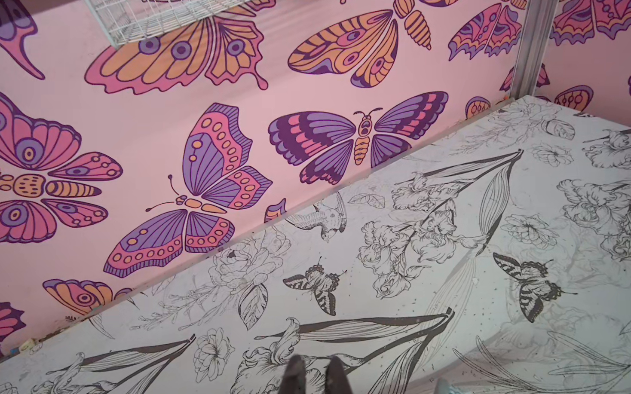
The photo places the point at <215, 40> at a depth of 0.398 m.
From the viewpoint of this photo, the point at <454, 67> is 0.575 m away.
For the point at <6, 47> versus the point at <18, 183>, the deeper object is the point at <18, 183>.
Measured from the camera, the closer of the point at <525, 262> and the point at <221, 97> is the point at <525, 262>.
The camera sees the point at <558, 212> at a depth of 0.407 m.
